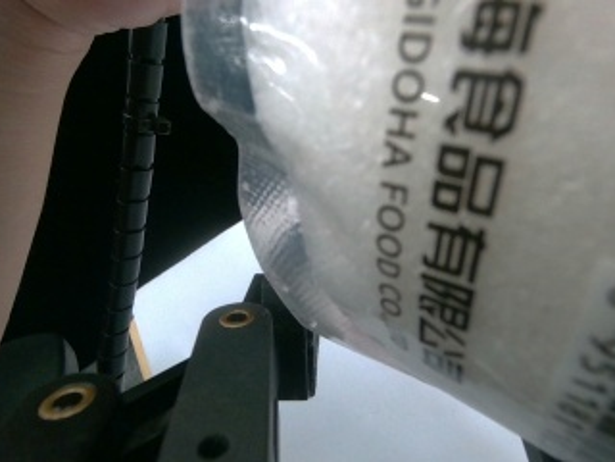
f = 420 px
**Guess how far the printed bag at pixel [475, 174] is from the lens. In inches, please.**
1.7 in

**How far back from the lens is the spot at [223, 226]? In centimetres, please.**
43.6 cm

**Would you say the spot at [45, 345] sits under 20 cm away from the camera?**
no

